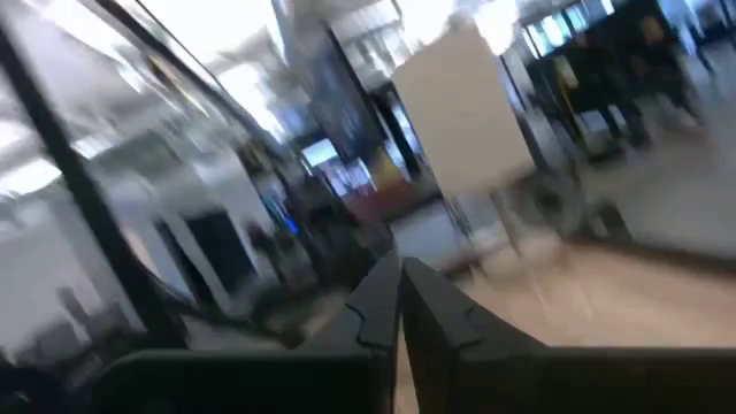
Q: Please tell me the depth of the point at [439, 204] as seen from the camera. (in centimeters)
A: I'd say 106.0 cm.
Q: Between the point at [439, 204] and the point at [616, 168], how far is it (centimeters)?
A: About 338.3 cm.
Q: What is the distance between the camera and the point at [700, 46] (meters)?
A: 3.690 m from the camera.
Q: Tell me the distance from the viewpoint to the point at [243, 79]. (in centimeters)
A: Roughly 401.6 cm from the viewpoint.
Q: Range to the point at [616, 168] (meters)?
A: Roughly 3.577 m from the viewpoint.
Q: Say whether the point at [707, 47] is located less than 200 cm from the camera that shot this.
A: No
